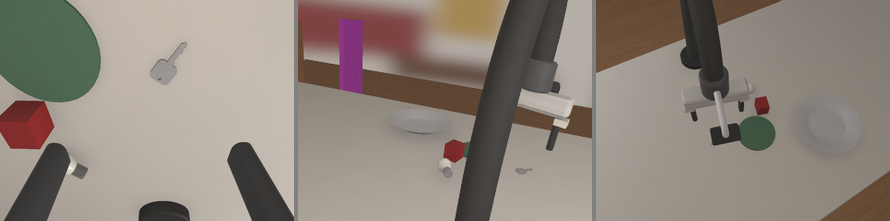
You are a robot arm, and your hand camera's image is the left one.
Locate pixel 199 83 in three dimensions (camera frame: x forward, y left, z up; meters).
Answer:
(0.185, -0.051, 0.026)

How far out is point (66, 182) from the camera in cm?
29.6

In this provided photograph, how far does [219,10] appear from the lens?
147 millimetres

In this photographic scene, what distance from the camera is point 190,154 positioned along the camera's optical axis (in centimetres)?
24.6

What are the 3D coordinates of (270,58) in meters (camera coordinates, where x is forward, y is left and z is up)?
(0.168, -0.109, 0.046)

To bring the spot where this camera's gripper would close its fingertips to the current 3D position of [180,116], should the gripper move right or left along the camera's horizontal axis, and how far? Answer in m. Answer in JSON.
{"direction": "right", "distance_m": 0.035}

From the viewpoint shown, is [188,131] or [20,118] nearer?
[20,118]

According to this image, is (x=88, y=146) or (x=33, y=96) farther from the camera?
(x=88, y=146)

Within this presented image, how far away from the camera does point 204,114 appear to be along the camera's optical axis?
0.21m

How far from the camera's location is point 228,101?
0.642 feet

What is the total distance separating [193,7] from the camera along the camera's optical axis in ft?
0.48

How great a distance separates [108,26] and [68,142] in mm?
153

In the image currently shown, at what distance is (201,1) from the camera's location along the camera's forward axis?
0.14 m

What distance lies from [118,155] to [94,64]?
128mm

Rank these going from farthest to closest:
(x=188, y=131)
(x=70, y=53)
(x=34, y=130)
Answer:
(x=188, y=131) → (x=34, y=130) → (x=70, y=53)

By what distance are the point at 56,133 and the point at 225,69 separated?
0.20m

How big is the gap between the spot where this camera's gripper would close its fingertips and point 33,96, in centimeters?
15.1

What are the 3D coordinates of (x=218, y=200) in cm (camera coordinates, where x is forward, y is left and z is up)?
(30.8, -11.7, -14.5)

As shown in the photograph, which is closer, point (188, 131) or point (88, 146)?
point (188, 131)

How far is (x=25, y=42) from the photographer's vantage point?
6.44 inches

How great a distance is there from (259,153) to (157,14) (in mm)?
207

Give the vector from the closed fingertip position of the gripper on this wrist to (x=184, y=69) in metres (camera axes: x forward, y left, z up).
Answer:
(0.052, -0.034, 0.066)

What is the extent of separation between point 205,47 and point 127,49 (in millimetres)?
68

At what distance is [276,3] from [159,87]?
0.369 ft

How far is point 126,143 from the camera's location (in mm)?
239

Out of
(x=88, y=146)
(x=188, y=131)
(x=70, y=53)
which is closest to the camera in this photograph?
(x=70, y=53)
